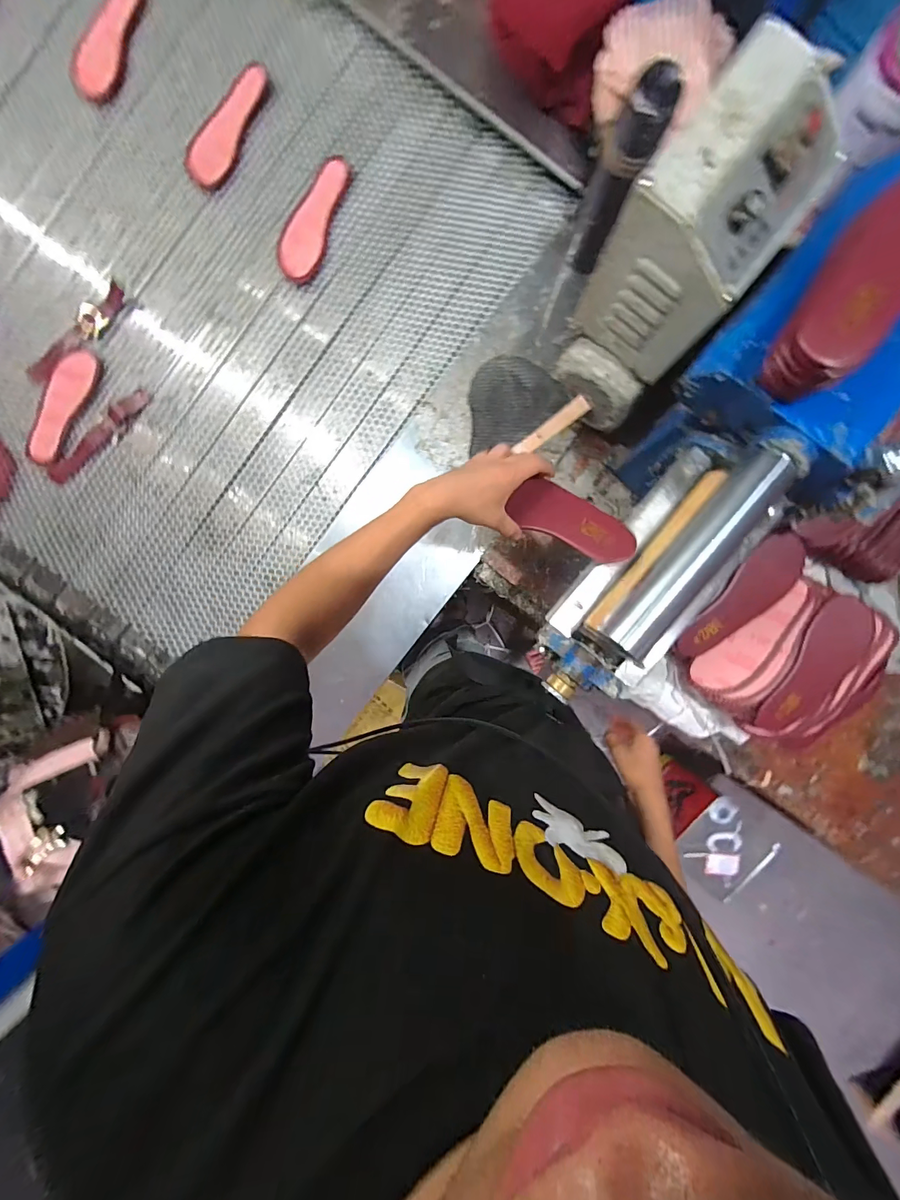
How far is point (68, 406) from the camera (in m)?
0.753
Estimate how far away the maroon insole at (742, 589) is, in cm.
64.4
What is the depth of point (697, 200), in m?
0.442
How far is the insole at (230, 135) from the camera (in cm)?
74.4
